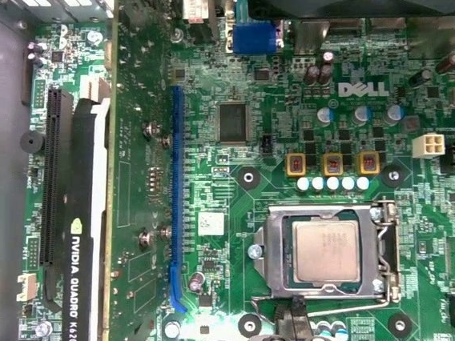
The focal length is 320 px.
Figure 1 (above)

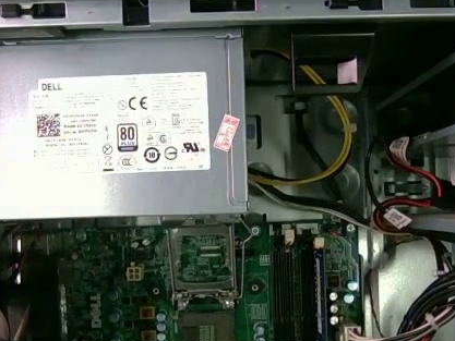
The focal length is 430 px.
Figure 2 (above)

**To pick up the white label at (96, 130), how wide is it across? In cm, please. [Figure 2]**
4.3 cm

